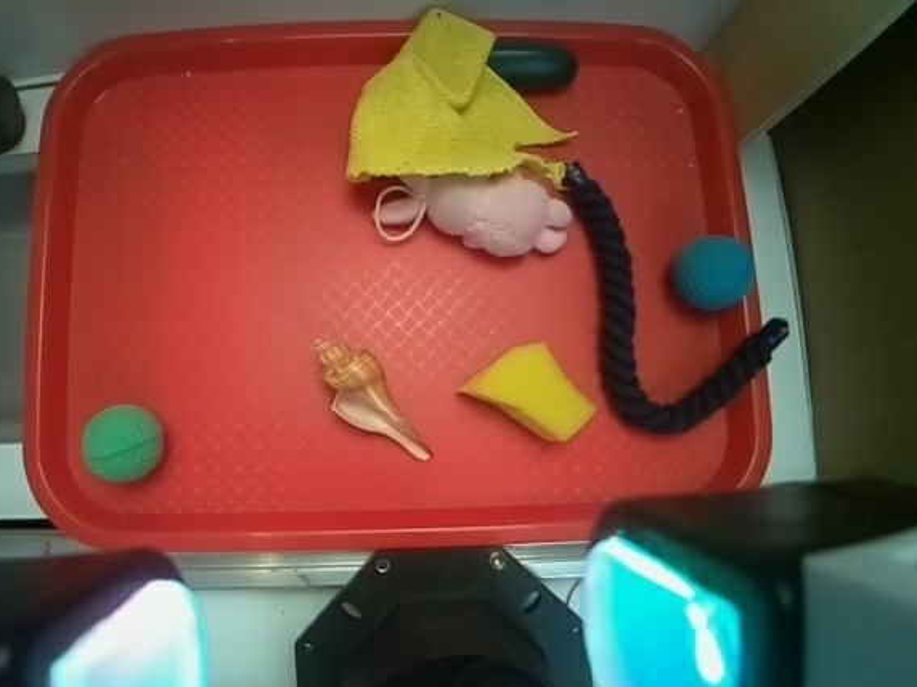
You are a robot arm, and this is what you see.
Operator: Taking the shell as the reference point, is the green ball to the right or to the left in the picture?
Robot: left
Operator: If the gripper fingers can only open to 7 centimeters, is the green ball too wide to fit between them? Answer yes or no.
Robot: no
